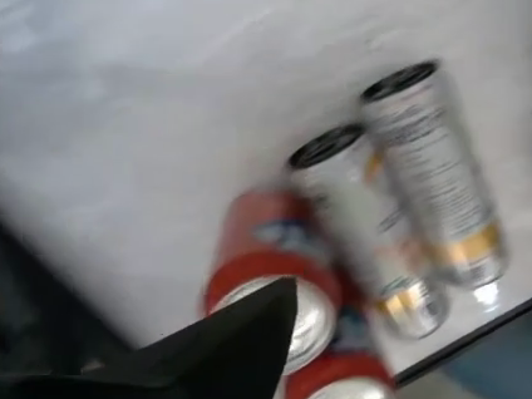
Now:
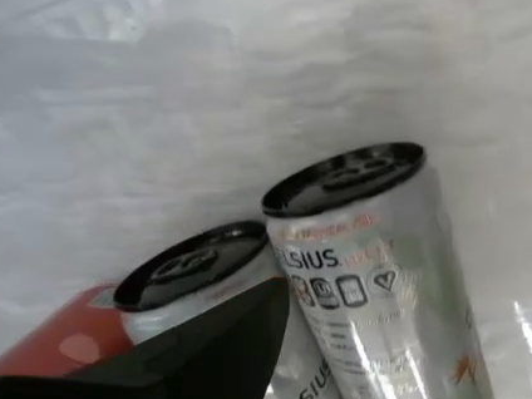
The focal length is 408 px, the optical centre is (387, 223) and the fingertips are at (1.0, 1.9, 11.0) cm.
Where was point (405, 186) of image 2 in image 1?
[432, 76]
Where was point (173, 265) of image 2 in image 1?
[312, 151]
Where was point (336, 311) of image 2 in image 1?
[414, 142]
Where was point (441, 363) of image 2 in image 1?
[465, 165]
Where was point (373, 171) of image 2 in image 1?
[414, 73]
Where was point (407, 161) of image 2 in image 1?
[426, 68]
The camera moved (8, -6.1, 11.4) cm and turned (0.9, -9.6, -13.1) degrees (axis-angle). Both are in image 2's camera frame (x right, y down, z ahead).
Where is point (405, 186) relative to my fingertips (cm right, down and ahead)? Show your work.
In image 1: (432, 76)
Lens distortion: small
With the camera's turn undone = (432, 76) rotated by (-0.9, 9.6, 13.1) degrees = (535, 100)
Shift in x = 535 − 405 = 130 px
Pixels from centre = 535 − 387 = 148 px
Depth = (focal length × move right − pixels from centre × move ahead) / shift = (408 × 8 − 148 × 11.4) / 130 = (3264 − 1687.2) / 130 = 1576.8 / 130 = 12.1 cm
Right of the camera = (x − centre x) × depth / focal length = (405 − 387) × 12.1 / 408 = 0.5 cm
Down from the camera = (y − centre y) × depth / focal length = (186 − 223) × 12.1 / 408 = -1.1 cm
From the fingertips = (right, down, depth) − fingertips = (0.5, -1.1, 12.1) − (1.0, 1.9, 11.0) = (-0.5, -3.0, 1.1) cm
Is that point where the fingertips would close? no
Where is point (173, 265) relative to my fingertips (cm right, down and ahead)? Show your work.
In image 1: (312, 151)
Lens distortion: small
With the camera's turn undone = (312, 151) rotated by (-0.9, 9.6, 13.1) degrees = (398, 151)
Shift in x = 398 − 173 = 225 px
Pixels from centre = 398 − 387 = 11 px
Depth = (focal length × move right − pixels from centre × move ahead) / shift = (408 × 8 − 11 × 11.4) / 225 = (3264 − 125.4) / 225 = 3138.6 / 225 = 13.9 cm
Right of the camera = (x − centre x) × depth / focal length = (173 − 387) × 13.9 / 408 = -7.3 cm
Down from the camera = (y − centre y) × depth / focal length = (265 − 223) × 13.9 / 408 = 1.4 cm
From the fingertips = (right, down, depth) − fingertips = (-7.3, 1.4, 13.9) − (1.0, 1.9, 11.0) = (-8.3, -0.5, 2.9) cm
Is that point where the fingertips would close? no
